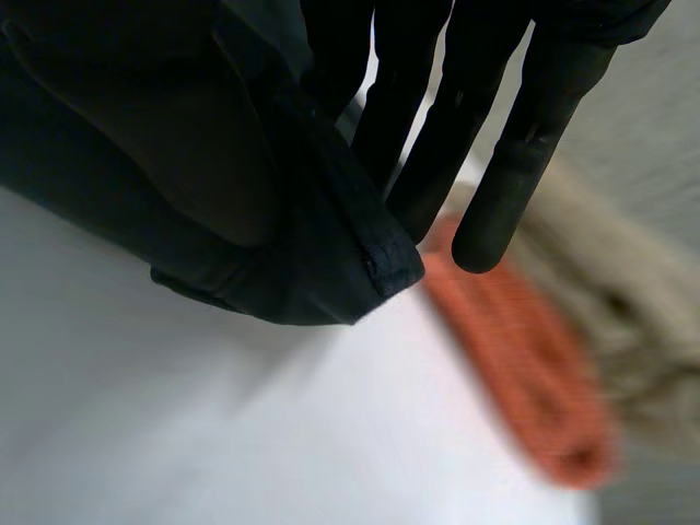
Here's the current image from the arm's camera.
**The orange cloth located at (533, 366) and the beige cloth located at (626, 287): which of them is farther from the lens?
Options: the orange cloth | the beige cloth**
the orange cloth

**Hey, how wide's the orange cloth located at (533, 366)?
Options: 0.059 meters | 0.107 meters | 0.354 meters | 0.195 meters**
0.059 meters

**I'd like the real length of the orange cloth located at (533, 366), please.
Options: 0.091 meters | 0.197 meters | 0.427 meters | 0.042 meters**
0.197 meters

